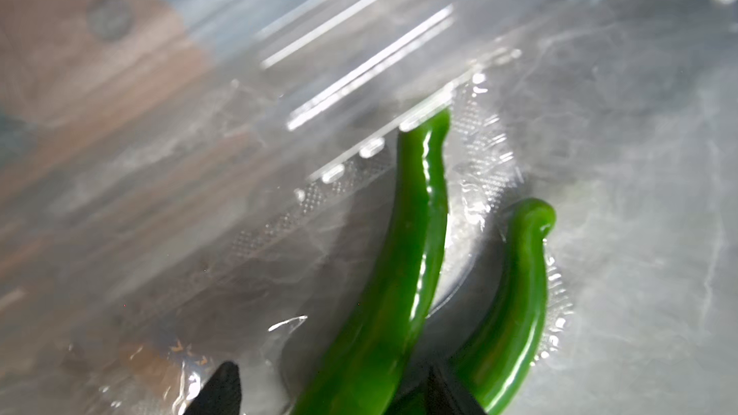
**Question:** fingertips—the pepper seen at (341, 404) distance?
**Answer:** The gap is 0.7 cm.

